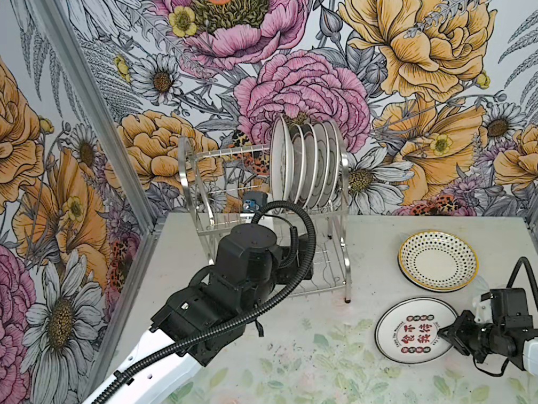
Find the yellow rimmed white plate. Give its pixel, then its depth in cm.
(432, 261), 111.2 cm
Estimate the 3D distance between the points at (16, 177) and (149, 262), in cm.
45.0
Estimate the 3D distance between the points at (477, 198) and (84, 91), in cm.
107.6
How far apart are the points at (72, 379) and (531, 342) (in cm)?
94.3
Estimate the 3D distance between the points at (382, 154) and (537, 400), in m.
0.71
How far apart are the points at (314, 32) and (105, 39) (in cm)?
45.1
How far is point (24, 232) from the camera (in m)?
0.76
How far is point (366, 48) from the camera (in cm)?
89.9
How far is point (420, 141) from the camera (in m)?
1.07
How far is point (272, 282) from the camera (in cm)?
57.5
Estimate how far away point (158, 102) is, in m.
0.99
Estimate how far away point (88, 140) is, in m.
0.97
